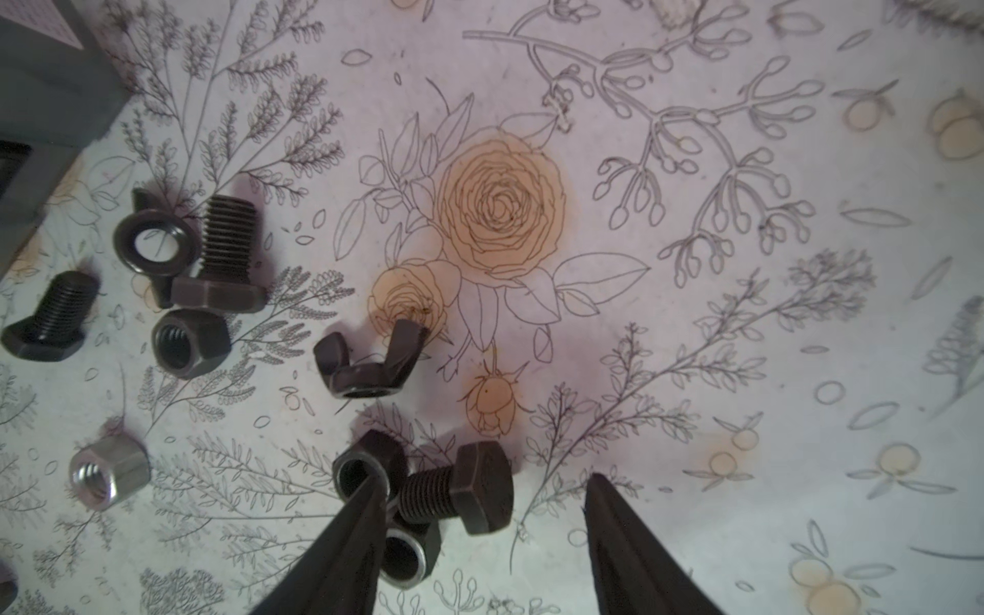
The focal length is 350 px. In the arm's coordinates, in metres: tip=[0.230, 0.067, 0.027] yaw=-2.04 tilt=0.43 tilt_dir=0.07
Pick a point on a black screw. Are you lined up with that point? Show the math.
Black screw: pixel (426, 492)
Going straight down, the gripper lands at: (482, 496)
Error right in the picture ≈ -0.017 m
Error up in the picture ≈ -0.002 m
Picture right, in the arm's axes = (cos(yaw), sin(yaw)) = (cos(-2.04), sin(-2.04)) = (-0.452, -0.892)
Picture up, in the arm's axes = (-sin(yaw), cos(yaw)) = (0.892, -0.452)
Move = error right × picture right + error up × picture up = -0.017 × (-0.452, -0.892) + (-0.002) × (0.892, -0.452) = (0.006, 0.016) m
Goal = tip + move = (0.230, 0.067) + (0.006, 0.016) = (0.236, 0.083) m
Distance to move = √(0.006² + 0.016²) = 0.017 m
Lined up (within 0.02 m)? 0.017 < 0.02, so yes
